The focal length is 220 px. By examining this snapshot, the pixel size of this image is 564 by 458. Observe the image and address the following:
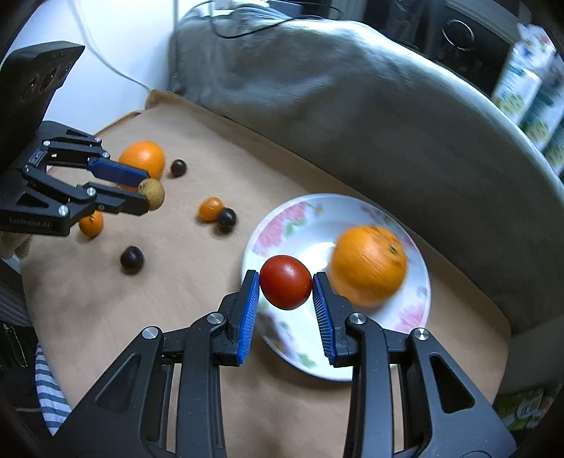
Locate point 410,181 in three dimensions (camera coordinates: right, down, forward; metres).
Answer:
(0.131, -0.043, 0.195)

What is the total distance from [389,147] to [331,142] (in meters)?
0.066

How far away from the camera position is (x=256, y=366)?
0.492ft

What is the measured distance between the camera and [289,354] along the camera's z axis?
0.136 m

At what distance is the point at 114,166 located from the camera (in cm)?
13.2

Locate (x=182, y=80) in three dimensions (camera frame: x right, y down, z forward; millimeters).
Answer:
(-216, -303, 354)

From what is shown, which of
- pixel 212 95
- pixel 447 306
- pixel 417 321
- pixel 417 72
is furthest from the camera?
pixel 212 95

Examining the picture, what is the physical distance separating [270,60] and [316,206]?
0.188 m

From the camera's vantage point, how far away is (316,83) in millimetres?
189

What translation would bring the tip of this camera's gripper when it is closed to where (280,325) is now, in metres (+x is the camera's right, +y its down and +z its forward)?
(-0.003, 0.043, 0.027)

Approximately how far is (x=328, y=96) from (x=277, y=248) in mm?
160

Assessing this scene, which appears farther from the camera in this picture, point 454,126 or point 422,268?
point 422,268

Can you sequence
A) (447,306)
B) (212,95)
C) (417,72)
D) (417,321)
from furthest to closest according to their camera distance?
(212,95) → (447,306) → (417,321) → (417,72)

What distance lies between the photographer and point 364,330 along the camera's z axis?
0.228ft

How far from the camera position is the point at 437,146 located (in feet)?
0.501

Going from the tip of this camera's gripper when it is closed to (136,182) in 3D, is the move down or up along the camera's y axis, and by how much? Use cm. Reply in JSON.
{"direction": "up", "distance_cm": 7.1}

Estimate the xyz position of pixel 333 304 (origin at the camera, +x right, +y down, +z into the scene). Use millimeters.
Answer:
(22, 36, 89)

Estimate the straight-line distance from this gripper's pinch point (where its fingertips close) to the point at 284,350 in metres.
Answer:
0.056

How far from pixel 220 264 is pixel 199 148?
195mm

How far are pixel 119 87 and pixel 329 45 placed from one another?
1.392 ft

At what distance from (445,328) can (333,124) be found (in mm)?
257

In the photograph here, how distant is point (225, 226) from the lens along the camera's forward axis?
8.50 inches

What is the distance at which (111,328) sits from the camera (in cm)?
14.3

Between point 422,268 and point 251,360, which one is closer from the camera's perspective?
point 251,360

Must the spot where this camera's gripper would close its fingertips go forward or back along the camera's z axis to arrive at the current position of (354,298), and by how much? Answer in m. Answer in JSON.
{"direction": "forward", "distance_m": 0.033}

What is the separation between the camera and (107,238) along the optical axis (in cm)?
19.9
